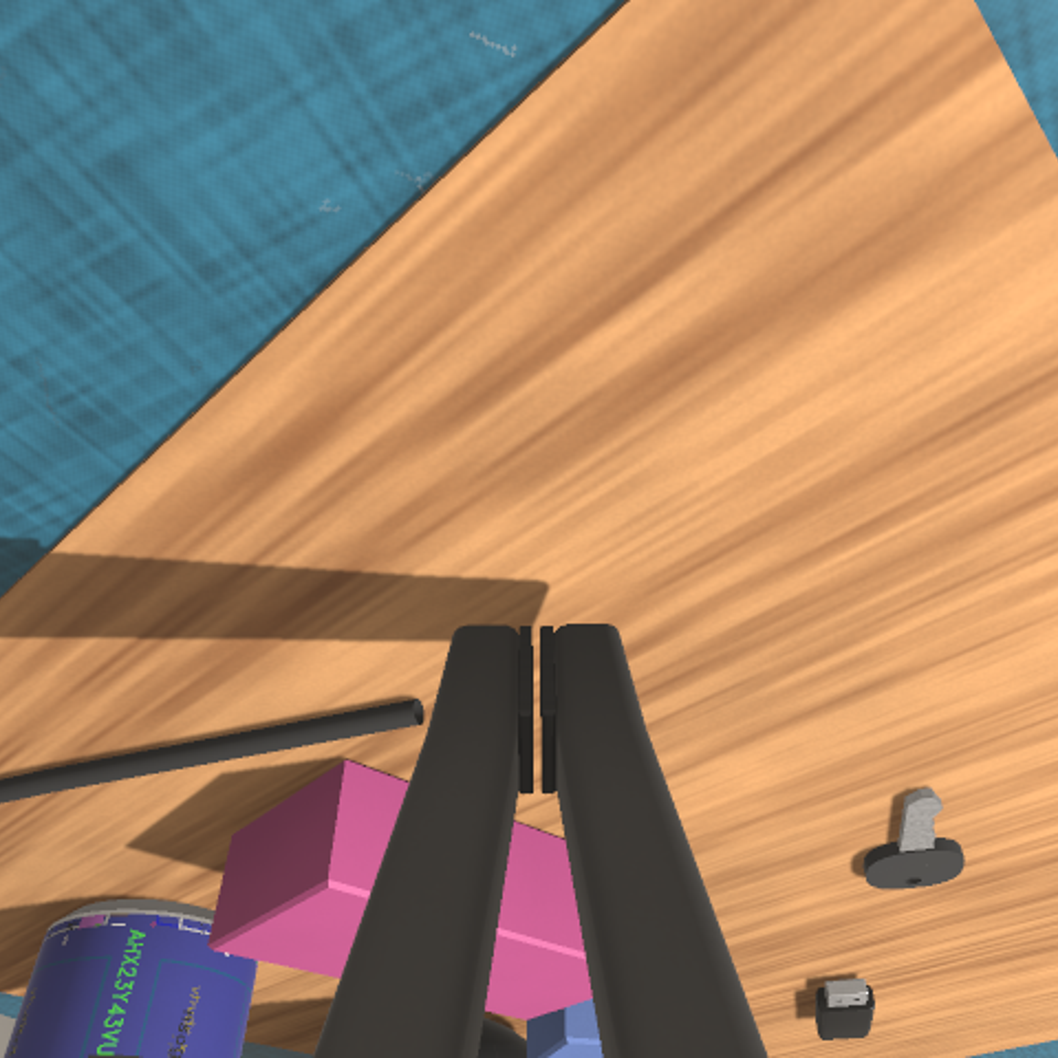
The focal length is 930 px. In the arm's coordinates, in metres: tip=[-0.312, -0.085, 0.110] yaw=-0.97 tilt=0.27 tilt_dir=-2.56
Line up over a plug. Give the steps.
Plug: pixel (845, 1010)
Going straight down, the gripper lands at: (536, 601)
Offset right in the picture ≈ 0.097 m
Offset up in the picture ≈ -0.203 m
Picture right, in the arm's axes = (cos(yaw), sin(yaw)) = (cos(-0.97), sin(-0.97)) = (0.565, -0.825)
Picture up, in the arm's axes = (-sin(yaw), cos(yaw)) = (0.825, 0.565)
Move = offset right × picture right + offset up × picture up = 0.097 × (0.565, -0.825) + (-0.203) × (0.825, 0.565) = (-0.113, -0.195) m
New position = tip + move = (-0.312, -0.085) + (-0.113, -0.195) = (-0.425, -0.280) m
Length of the move = √((-0.113)² + (-0.195)²) = 0.225 m
Lined up before the move (within 0.02 m)? 0.225 ≥ 0.02, so no
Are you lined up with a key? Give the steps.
Key: pixel (915, 849)
Going straight down, the gripper lands at: (536, 601)
Offset right in the picture ≈ 0.087 m
Offset up in the picture ≈ -0.091 m
Picture right, in the arm's axes = (cos(yaw), sin(yaw)) = (cos(-0.97), sin(-0.97)) = (0.565, -0.825)
Picture up, in the arm's axes = (-sin(yaw), cos(yaw)) = (0.825, 0.565)
Move = offset right × picture right + offset up × picture up = 0.087 × (0.565, -0.825) + (-0.091) × (0.825, 0.565) = (-0.026, -0.123) m
New position = tip + move = (-0.312, -0.085) + (-0.026, -0.123) = (-0.338, -0.208) m
Length of the move = √((-0.026)² + (-0.123)²) = 0.126 m
Lined up (within 0.02 m)? 0.126 ≥ 0.02, so no
